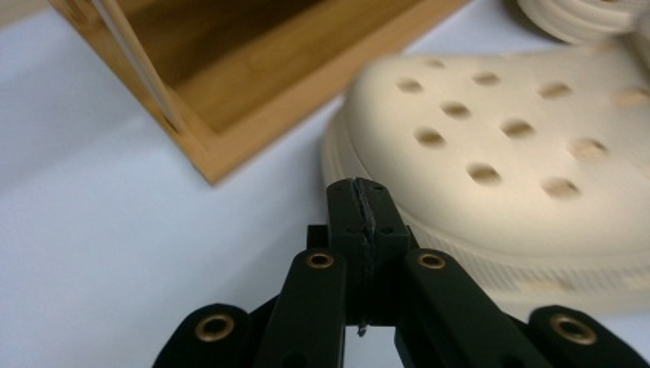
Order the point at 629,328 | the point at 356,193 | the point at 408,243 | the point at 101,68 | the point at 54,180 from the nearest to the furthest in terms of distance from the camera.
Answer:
1. the point at 408,243
2. the point at 356,193
3. the point at 629,328
4. the point at 54,180
5. the point at 101,68

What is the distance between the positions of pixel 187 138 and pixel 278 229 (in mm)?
74

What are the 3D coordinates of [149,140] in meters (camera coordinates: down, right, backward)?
(-0.026, -0.104, -0.196)

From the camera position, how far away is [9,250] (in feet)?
0.544

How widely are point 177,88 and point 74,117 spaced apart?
0.214 ft

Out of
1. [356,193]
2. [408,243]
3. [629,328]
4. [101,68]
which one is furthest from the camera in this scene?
[101,68]

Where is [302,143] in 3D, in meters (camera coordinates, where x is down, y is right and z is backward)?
(-0.024, -0.013, -0.194)

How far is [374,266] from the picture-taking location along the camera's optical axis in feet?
0.258

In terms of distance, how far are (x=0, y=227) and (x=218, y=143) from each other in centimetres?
11.9

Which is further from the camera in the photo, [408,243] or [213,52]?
[213,52]

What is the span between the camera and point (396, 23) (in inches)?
9.36

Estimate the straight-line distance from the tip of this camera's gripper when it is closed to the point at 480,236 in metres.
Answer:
0.042

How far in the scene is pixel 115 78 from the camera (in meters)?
0.220

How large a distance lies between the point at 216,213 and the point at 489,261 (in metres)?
0.130

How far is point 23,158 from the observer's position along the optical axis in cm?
19.1

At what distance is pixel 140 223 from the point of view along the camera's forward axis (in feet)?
0.564

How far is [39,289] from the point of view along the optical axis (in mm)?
157

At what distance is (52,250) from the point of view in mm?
166

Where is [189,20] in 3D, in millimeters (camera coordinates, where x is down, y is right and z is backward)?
(-120, -100, -243)

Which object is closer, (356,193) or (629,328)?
(356,193)

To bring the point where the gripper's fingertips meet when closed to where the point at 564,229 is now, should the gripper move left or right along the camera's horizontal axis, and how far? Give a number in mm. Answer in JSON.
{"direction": "right", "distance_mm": 75}

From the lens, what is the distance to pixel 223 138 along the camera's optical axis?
0.187 meters

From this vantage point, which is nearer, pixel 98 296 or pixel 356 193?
pixel 356 193

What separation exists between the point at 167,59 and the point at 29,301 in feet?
0.520

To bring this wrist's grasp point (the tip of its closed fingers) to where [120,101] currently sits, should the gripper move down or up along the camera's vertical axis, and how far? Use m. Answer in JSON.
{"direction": "up", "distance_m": 0.060}

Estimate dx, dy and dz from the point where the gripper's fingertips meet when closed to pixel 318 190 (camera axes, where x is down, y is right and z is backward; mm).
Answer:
(-4, -13, -67)

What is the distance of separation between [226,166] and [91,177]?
0.078 metres
